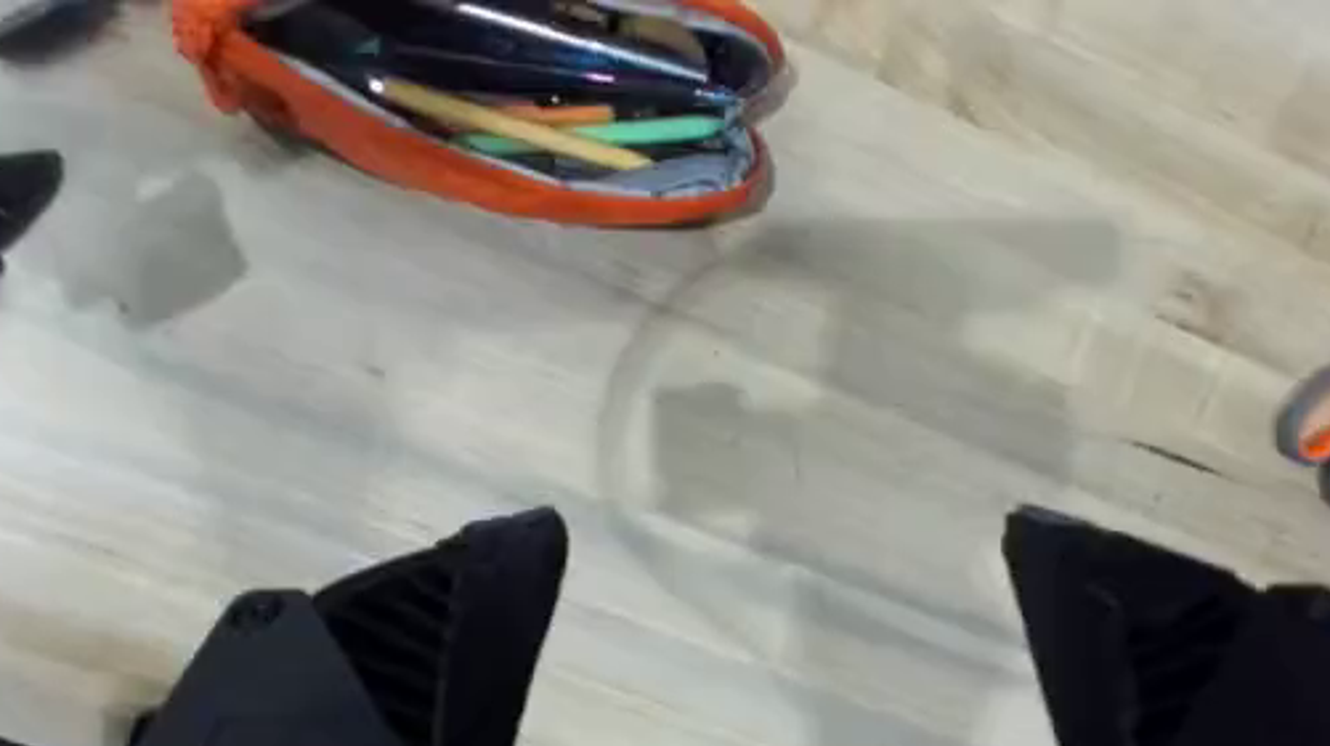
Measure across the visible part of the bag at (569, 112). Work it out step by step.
Actual size ≈ 19.9 cm
Edge pixels: (248, 112), (744, 112)
Size in pixels = 744 − 248 = 496 px
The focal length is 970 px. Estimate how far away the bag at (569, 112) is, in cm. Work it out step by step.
Distance from the camera = focal length × actual size / size in pixels = 970 × 19.9 / 496 = 38.9 cm
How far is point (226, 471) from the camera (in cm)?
45.4
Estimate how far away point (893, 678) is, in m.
0.499
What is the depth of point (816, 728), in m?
0.502
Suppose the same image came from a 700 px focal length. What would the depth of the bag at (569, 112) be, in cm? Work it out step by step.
Distance from the camera = focal length × actual size / size in pixels = 700 × 19.9 / 496 = 28.1 cm
